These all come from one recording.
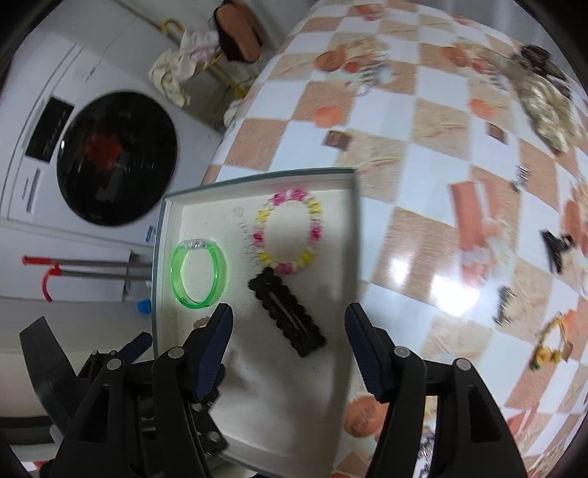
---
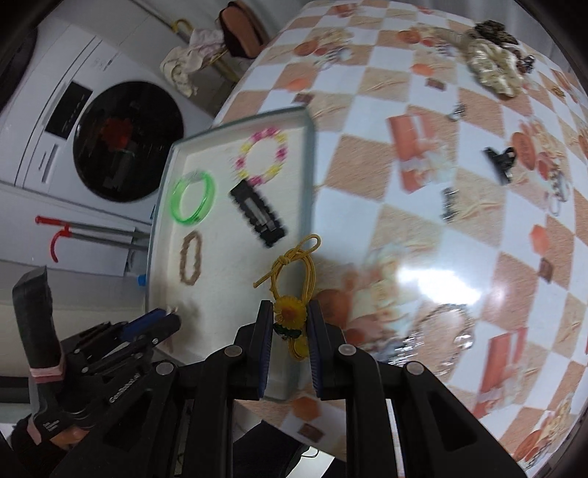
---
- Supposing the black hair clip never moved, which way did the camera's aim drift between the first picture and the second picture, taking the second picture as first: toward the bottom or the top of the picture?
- the top
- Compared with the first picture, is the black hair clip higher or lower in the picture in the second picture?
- higher
